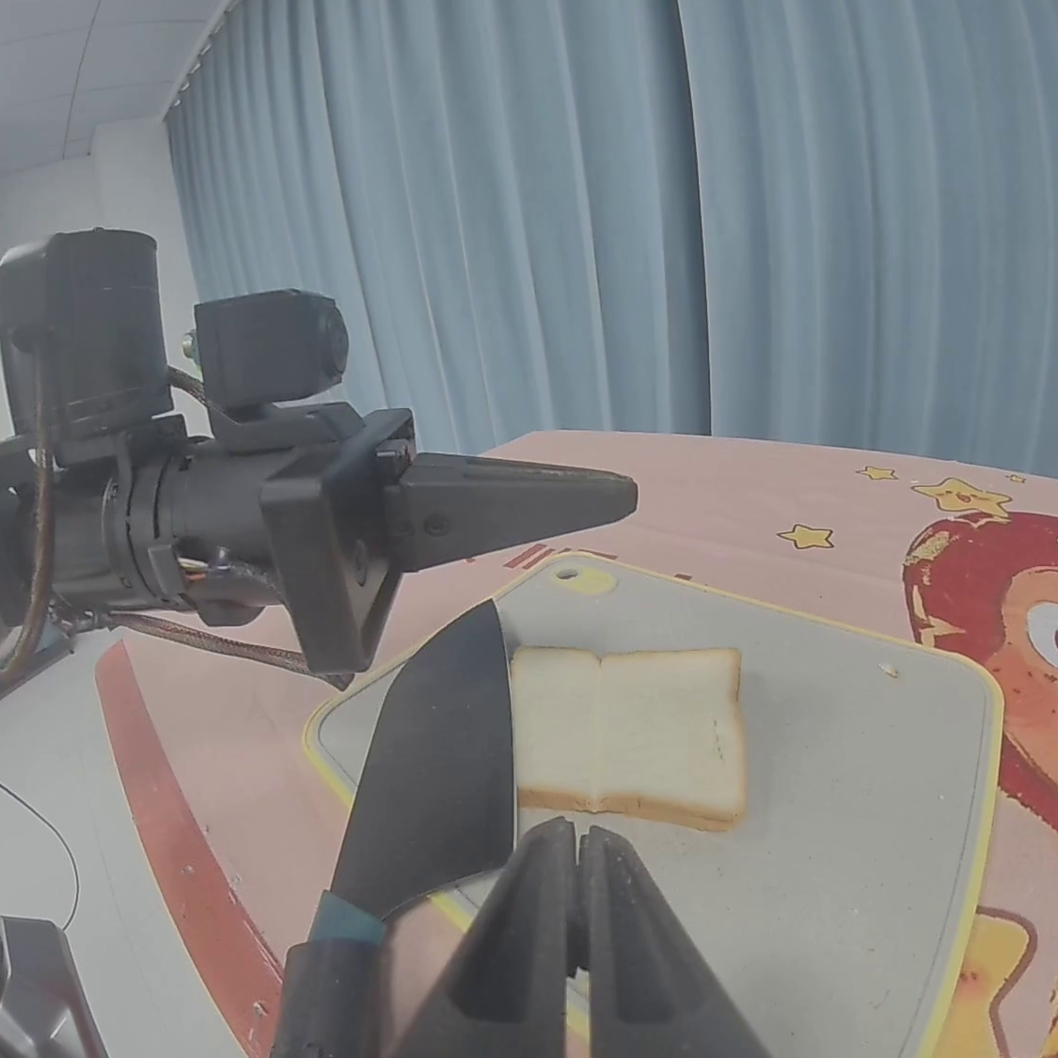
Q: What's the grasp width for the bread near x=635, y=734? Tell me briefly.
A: Looks like 8.3 centimeters.
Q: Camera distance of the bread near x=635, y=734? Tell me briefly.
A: Approximately 17.0 centimeters.
